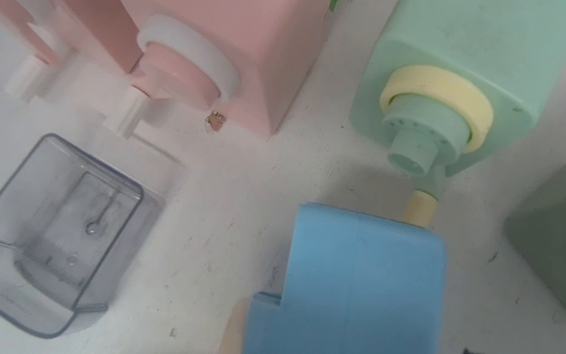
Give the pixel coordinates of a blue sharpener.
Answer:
(340, 334)

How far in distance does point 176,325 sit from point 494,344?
13.8cm

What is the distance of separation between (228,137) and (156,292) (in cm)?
7.3

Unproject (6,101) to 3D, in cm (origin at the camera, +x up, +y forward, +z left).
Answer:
(3.5, 17.6, 13.7)

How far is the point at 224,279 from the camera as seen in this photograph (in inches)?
6.60

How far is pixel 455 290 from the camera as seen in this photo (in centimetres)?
17.4

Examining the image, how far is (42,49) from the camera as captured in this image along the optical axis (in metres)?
0.16

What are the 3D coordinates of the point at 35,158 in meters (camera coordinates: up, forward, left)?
(0.008, 0.156, 0.107)

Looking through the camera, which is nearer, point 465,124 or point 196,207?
point 465,124

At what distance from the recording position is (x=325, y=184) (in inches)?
7.05

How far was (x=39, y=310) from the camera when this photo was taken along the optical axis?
14.6 cm

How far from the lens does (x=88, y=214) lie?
0.551ft

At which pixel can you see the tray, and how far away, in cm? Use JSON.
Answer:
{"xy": [51, 236], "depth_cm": 16.5}

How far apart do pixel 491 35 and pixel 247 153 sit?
0.356 ft

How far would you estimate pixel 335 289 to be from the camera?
0.352 ft

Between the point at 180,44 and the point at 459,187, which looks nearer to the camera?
the point at 180,44

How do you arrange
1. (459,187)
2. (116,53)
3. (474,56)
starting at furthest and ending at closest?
1. (459,187)
2. (116,53)
3. (474,56)

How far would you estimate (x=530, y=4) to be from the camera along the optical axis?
10.8 centimetres
